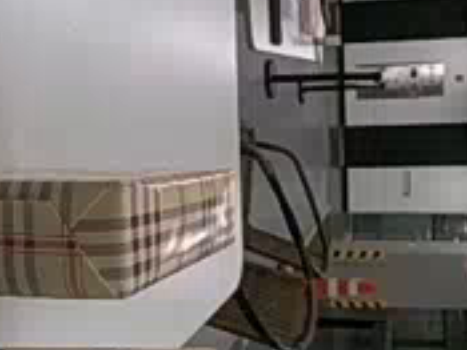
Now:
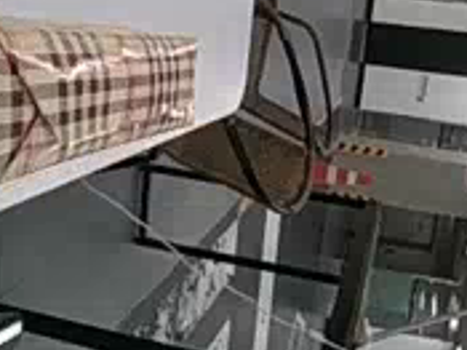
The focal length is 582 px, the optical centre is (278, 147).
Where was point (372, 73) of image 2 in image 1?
[355, 175]
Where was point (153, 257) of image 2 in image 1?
out of view
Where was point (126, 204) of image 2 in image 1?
out of view
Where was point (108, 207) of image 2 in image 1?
out of view
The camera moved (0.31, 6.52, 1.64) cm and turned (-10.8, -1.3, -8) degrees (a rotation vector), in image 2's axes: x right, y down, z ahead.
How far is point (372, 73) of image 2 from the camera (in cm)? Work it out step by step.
In image 1: (355, 175)
Lens distortion: small
With the camera's turn undone = (355, 175) rotated by (10.8, 1.3, 8) degrees = (372, 77)
Disparity in y = 77 - 73 = 4 px, too small to triangulate
Estimated depth ~ 1040.6 cm
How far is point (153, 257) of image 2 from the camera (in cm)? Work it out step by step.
In image 1: out of view, so can't triangulate
Estimated depth ~ 281.2 cm
